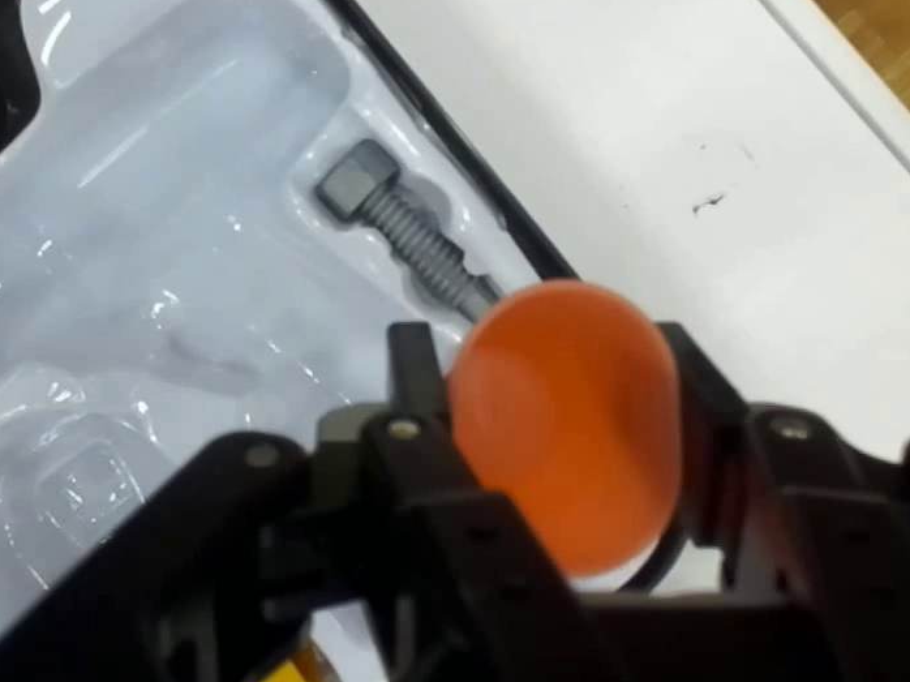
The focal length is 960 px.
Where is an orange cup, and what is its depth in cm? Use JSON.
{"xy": [562, 374], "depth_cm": 15.6}
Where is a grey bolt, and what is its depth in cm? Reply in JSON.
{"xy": [360, 196], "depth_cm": 23.3}
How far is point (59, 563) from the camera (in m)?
0.27
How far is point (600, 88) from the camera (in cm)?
28.6
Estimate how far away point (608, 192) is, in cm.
28.7
